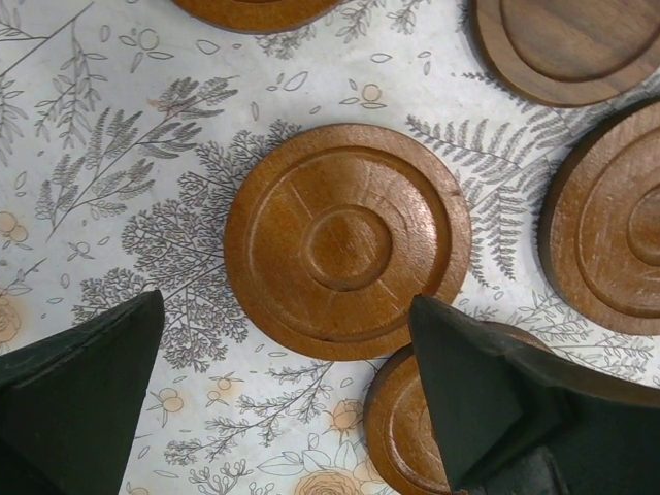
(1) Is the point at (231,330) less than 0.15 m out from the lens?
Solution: no
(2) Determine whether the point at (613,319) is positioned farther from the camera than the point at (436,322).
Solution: yes
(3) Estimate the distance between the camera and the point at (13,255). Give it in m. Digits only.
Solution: 0.196
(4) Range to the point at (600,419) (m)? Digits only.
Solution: 0.065
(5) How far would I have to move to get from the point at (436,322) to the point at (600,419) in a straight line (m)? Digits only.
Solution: 0.065
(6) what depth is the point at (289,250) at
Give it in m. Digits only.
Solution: 0.198
